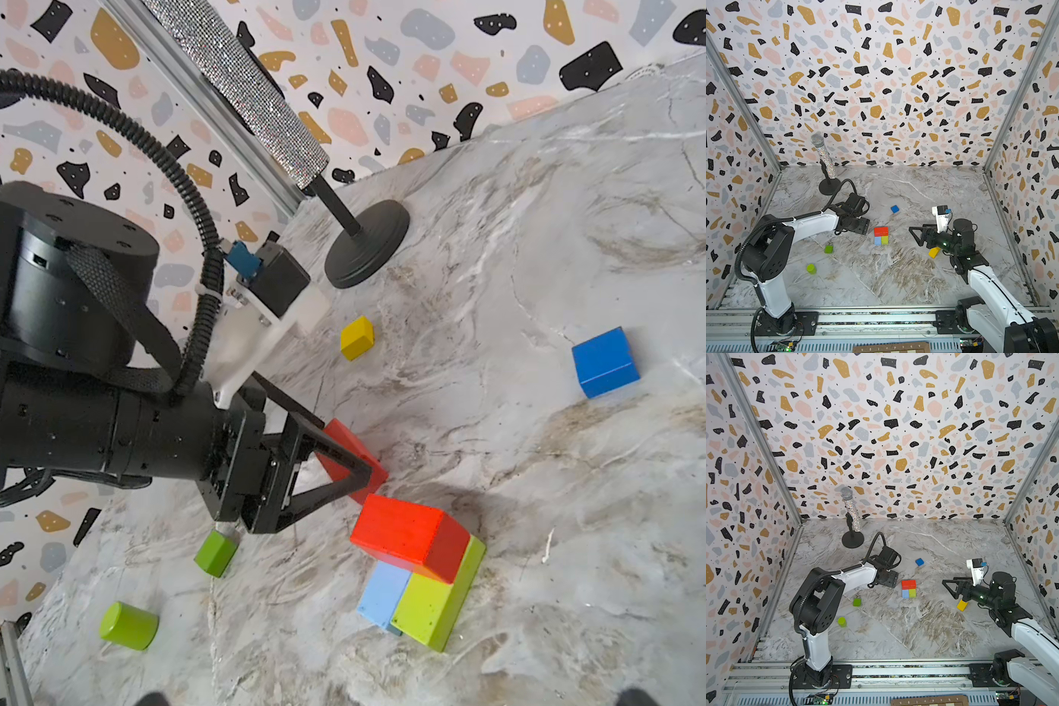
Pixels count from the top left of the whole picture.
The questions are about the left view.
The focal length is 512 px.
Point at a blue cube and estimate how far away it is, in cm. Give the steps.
Pixel: (605, 362)
Edges: (594, 337), (614, 390)
Apparent span = √((614 − 594)² + (390 − 337)²) = 57 px
Actual span ≈ 3.2 cm
Depth = focal length × actual span ÷ apparent span = 512 × 3.2 ÷ 57 = 28.7 cm
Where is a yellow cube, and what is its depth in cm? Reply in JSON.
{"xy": [356, 338], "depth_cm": 47.4}
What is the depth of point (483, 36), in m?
0.518
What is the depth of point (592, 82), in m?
0.502
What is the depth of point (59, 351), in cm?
22.9
